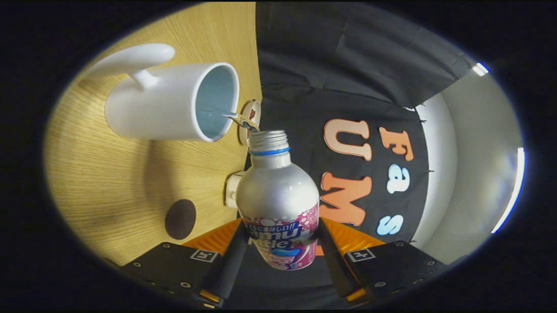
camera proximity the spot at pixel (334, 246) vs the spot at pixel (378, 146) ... the spot at pixel (334, 246)
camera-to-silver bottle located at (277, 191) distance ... 10 centimeters
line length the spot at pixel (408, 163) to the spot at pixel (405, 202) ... 28 centimeters
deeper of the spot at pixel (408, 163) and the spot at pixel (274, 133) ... the spot at pixel (408, 163)
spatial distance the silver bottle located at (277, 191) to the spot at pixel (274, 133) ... 4 centimeters
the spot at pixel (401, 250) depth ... 6 centimeters
